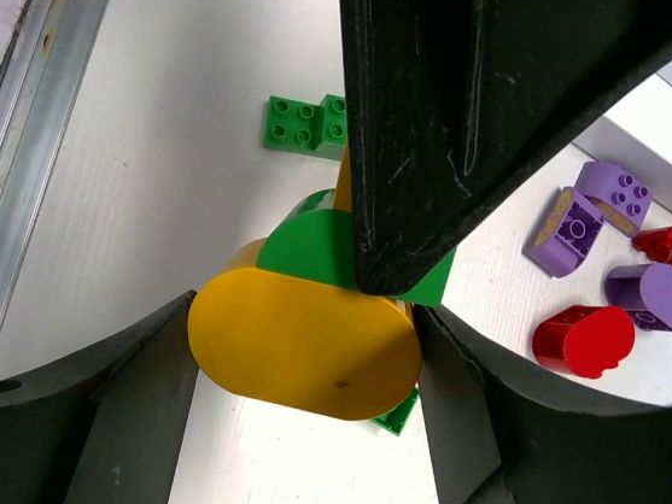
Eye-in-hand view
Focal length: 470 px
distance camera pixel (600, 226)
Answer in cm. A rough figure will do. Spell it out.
thirty-four centimetres
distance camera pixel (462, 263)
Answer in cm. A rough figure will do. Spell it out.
thirty-four centimetres
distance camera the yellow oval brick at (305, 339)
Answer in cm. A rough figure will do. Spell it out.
twelve centimetres
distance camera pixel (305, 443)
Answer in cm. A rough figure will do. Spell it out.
twenty-nine centimetres
